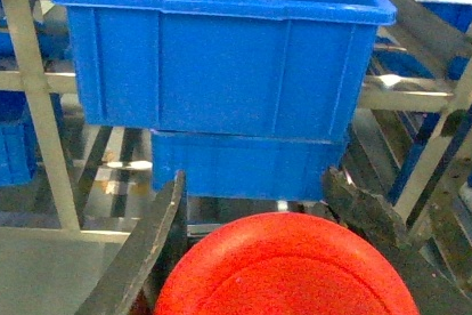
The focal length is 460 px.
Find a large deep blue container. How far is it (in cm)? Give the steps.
Location: (225, 29)
Edges: (68, 17), (374, 38)
Apparent size = √((374 - 68)² + (38 - 17)²) = 307 px
Actual size ≈ 32.0 cm
Distance from the camera = focal length · actual size / apparent size = 460 · 32.0 / 307 = 47.9 cm
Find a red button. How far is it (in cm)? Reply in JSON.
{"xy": [287, 296], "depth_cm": 6.3}
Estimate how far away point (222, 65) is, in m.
0.496
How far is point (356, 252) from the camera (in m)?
0.069
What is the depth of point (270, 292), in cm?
6.3
